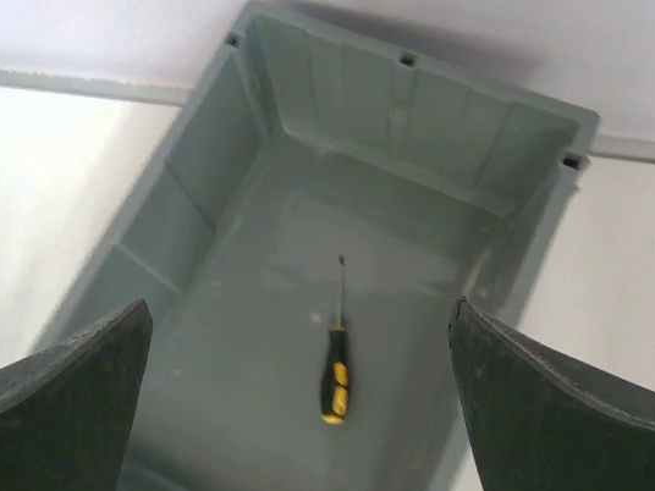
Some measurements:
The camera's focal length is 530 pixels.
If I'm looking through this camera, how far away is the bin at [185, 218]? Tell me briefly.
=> The camera is separated from the bin at [185, 218] by 455 mm.
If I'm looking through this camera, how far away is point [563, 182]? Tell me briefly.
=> The camera is separated from point [563, 182] by 372 mm.
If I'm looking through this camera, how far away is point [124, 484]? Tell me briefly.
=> The camera is separated from point [124, 484] by 448 mm.
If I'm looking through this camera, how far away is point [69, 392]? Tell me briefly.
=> The camera is separated from point [69, 392] by 94 mm.
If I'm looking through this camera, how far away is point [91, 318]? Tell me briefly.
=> The camera is separated from point [91, 318] by 381 mm.
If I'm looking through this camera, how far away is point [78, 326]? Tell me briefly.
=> The camera is separated from point [78, 326] by 371 mm.
